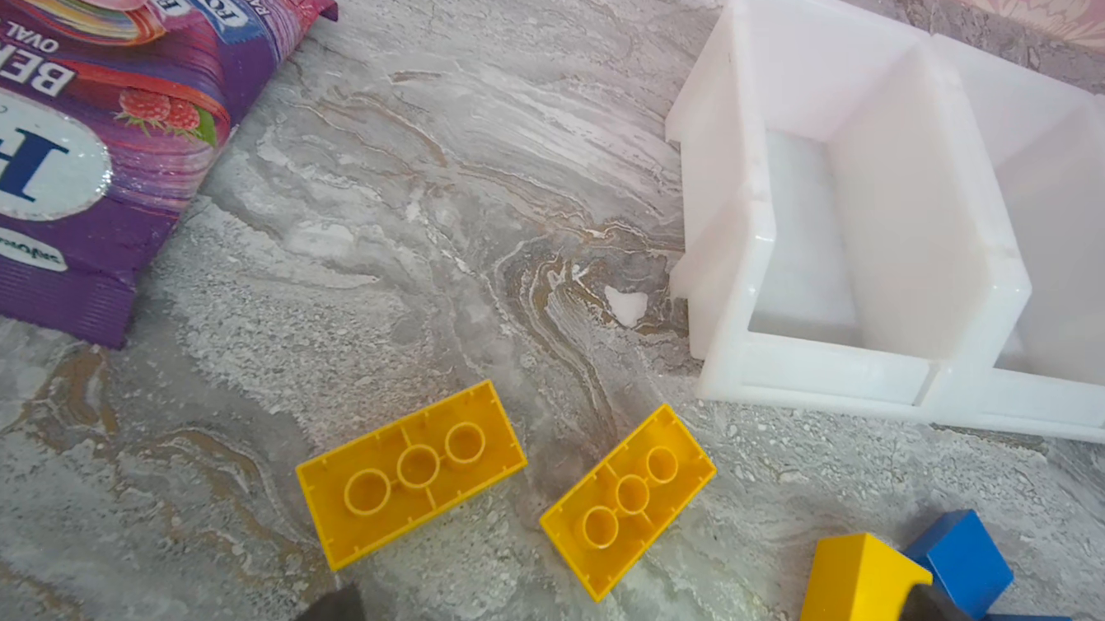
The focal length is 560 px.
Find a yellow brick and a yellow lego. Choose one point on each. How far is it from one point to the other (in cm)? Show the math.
Yellow brick: at (864, 578), depth ≈ 20.9 cm
Yellow lego: at (419, 464), depth ≈ 18.7 cm
Gap across the image ≈ 16.5 cm
Depth gap = 20.9 - 18.7 = 2.2 cm
Straight-line distance = √(gap across the image² + depth gap²) = √(16.5² + 2.2²) = 16.6 cm
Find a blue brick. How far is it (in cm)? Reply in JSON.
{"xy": [952, 550], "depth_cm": 24.5}
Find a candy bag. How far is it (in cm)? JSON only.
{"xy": [68, 46], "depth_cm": 18.9}
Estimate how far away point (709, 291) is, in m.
0.229
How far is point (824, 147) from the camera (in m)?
0.346
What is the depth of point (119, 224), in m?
0.187
